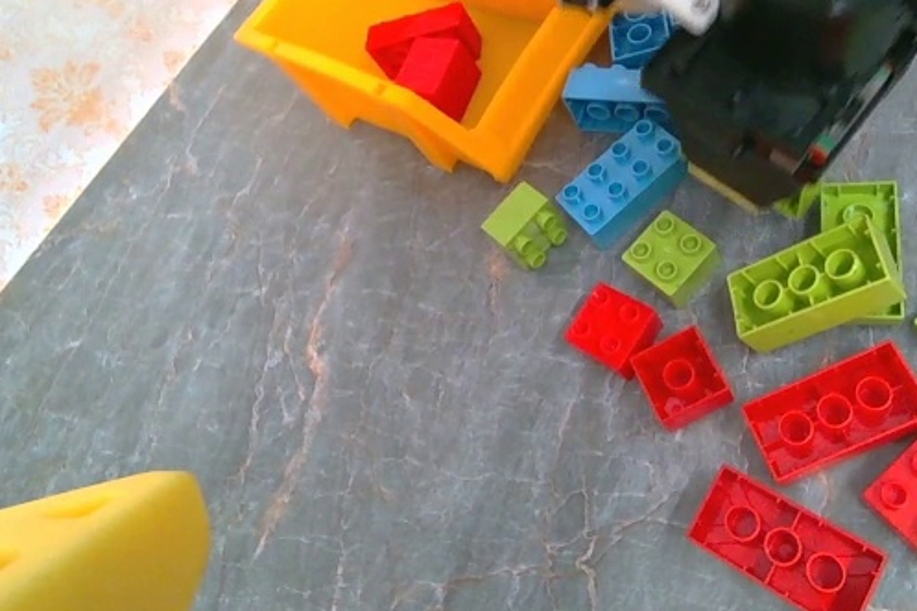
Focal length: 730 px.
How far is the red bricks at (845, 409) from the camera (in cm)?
27.8
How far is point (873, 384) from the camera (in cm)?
27.8
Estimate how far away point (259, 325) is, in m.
0.418
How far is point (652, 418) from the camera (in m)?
0.320
